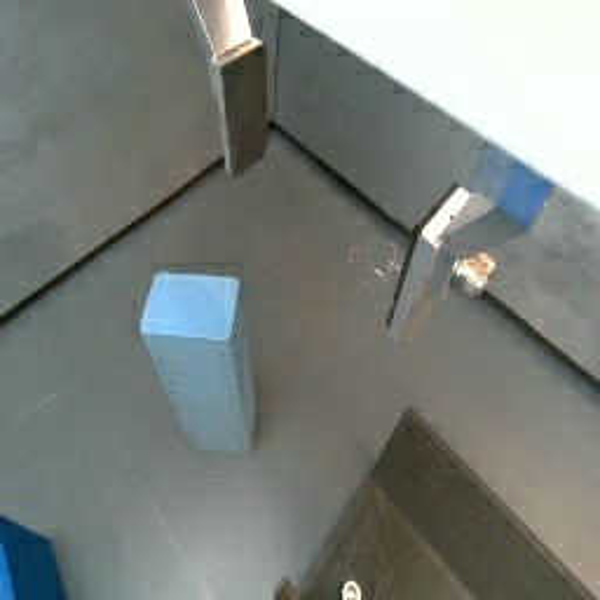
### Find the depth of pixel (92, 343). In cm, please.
I'd say 27.2 cm.

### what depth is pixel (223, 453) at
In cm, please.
Roughly 23.4 cm from the viewpoint.

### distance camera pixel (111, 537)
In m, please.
Pixel (111, 537) sits about 0.211 m away.

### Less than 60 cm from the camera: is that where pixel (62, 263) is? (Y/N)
Y

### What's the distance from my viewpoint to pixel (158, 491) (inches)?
The depth is 8.8 in.

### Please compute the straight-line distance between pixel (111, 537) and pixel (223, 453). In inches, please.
My estimate is 2.8 in.

